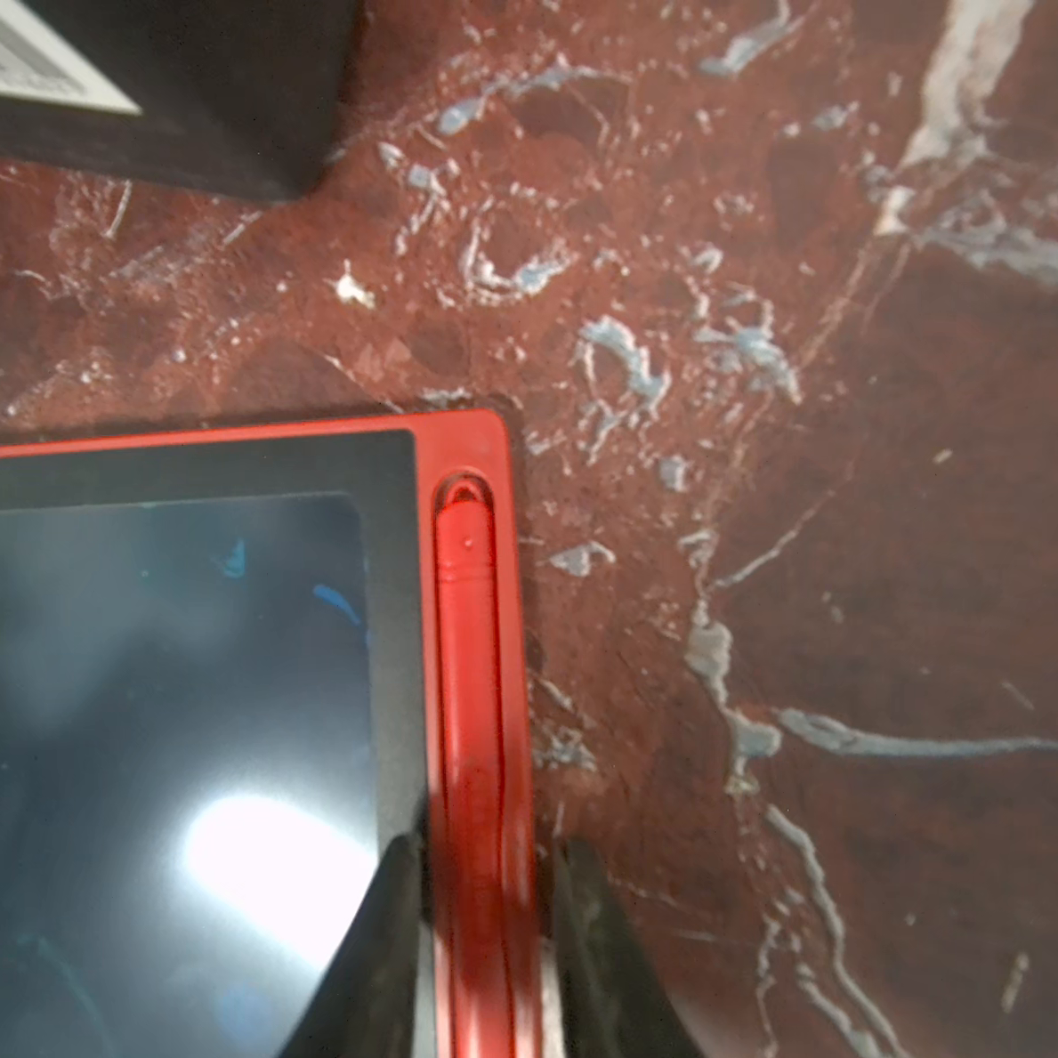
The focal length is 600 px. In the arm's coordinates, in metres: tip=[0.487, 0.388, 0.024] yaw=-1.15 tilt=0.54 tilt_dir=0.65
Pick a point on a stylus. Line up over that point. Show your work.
Stylus: at (470, 646)
Where the gripper would land: (490, 866)
Offset right in the picture ≈ -0.003 m
Offset up in the picture ≈ 0.033 m
Picture right, in the arm's axes = (cos(yaw), sin(yaw)) = (cos(-1.15), sin(-1.15)) = (0.408, -0.913)
Picture up, in the arm's axes = (-sin(yaw), cos(yaw)) = (0.913, 0.408)
Move = offset right × picture right + offset up × picture up = -0.003 × (0.408, -0.913) + 0.033 × (0.913, 0.408) = (0.029, 0.016) m
Target = tip + move = (0.487, 0.388) + (0.029, 0.016) = (0.516, 0.404) m
Distance to move = √(0.029² + 0.016²) = 0.033 m
Already lined up (within 0.02 m)? 0.033 ≥ 0.02, so no
